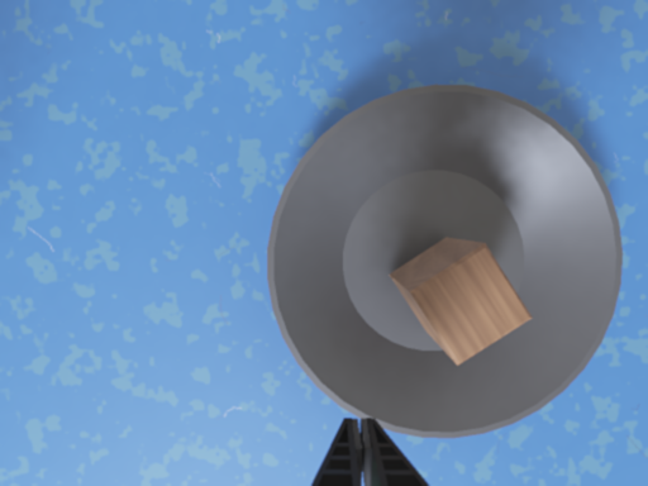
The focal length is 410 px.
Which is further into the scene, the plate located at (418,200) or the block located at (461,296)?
plate
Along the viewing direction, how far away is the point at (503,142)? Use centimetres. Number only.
18.5
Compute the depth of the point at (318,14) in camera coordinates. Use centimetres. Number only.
19.5
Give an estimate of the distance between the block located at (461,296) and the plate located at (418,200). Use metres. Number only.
0.063
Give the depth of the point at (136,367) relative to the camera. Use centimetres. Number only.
20.6
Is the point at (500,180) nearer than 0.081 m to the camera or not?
no
